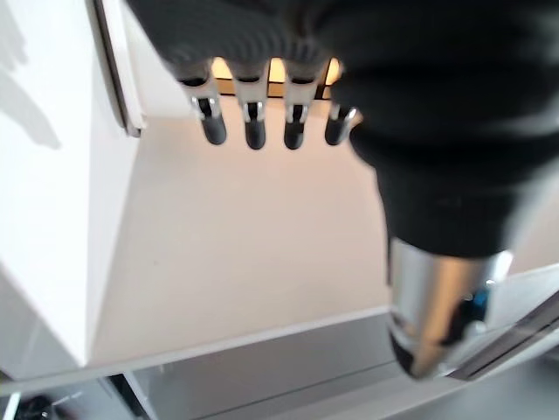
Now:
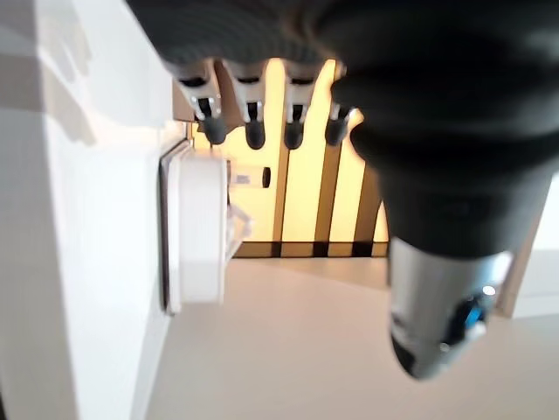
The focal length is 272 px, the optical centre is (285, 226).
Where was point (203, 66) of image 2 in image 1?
on the gripper
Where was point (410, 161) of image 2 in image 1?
on the gripper
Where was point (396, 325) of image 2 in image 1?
on the gripper
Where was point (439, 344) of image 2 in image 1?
on the gripper
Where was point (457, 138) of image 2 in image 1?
on the gripper
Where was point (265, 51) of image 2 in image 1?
on the gripper
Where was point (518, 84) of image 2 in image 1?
on the gripper
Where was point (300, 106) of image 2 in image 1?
on the gripper
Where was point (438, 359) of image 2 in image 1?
on the gripper
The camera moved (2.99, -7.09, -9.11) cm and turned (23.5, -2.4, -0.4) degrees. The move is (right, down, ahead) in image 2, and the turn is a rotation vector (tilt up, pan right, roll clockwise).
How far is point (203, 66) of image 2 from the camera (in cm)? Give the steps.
In image 1: it moves with the camera, so can't triangulate
Depth ≈ 11.1 cm
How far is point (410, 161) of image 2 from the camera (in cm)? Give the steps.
In image 1: it moves with the camera, so can't triangulate
Depth ≈ 6.2 cm
